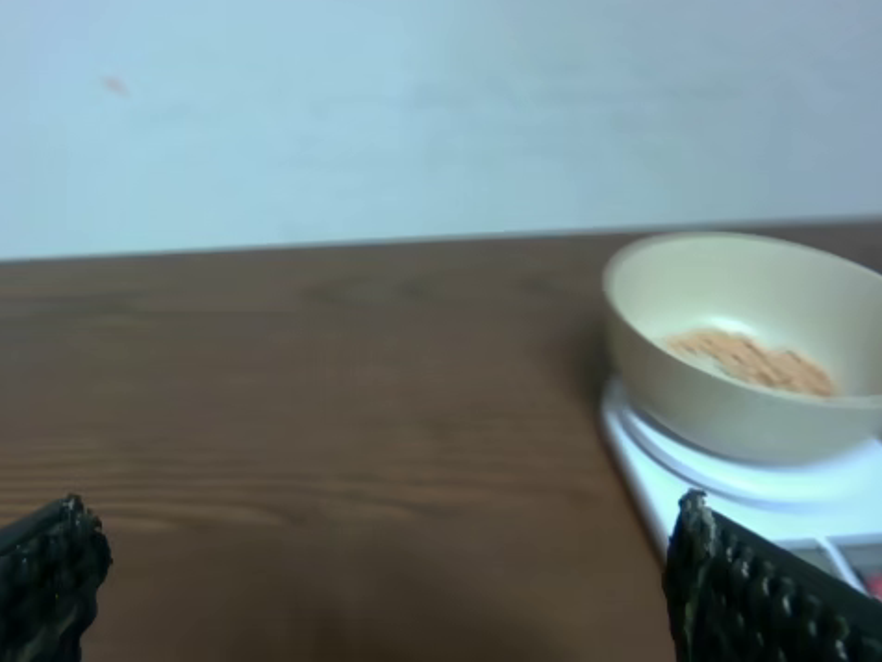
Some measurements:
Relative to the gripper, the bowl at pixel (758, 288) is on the right.
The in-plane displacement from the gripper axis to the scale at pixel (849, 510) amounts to 0.239 m to the right and 0.148 m down.
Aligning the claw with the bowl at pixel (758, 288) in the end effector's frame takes 0.238 m to the right and 0.074 m down.
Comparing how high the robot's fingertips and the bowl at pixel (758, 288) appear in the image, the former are lower.
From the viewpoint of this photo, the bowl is 0.386 m away.
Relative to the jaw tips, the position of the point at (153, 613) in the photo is lower.
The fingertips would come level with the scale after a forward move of 0.166 m.
